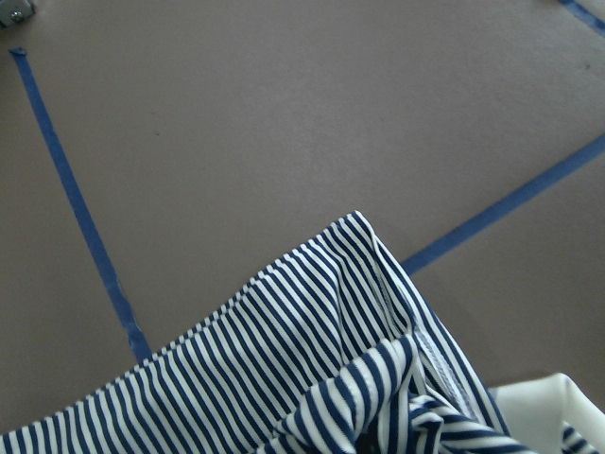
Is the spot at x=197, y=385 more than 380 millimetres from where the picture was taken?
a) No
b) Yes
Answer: a
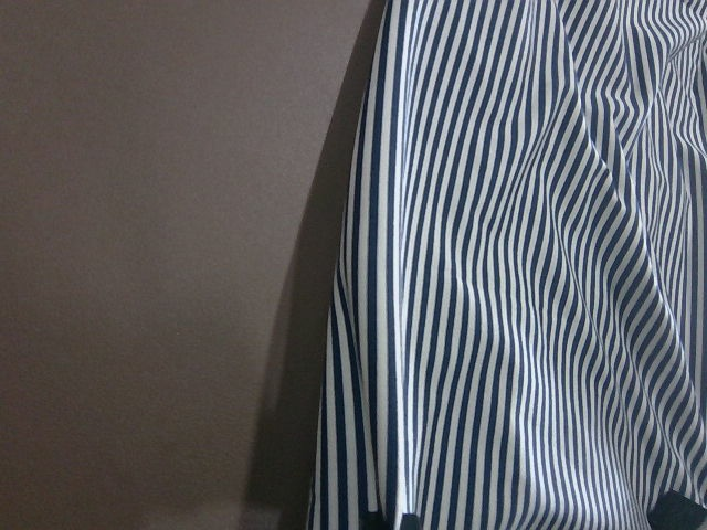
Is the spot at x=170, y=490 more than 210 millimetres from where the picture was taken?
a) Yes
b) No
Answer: b
